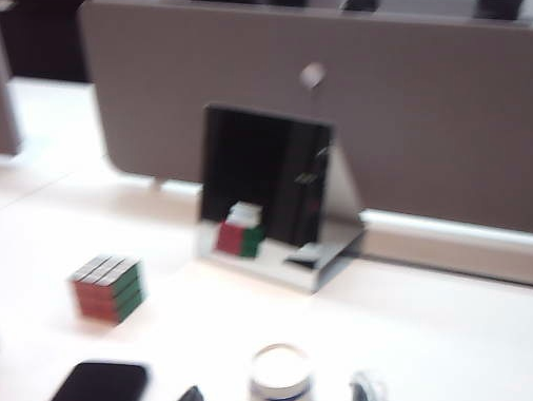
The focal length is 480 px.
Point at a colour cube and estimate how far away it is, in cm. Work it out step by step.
Position in the image: (106, 284)
Edges: (102, 255), (111, 321)
Apparent span = √((111 - 102)² + (321 - 255)²) = 67 px
Real span ≈ 8.2 cm
Distance = focal length · real span / apparent span = 480 · 8.2 / 67 = 58.7 cm
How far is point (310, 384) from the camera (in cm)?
40.4
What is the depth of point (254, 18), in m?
0.74
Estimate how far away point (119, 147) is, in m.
0.90
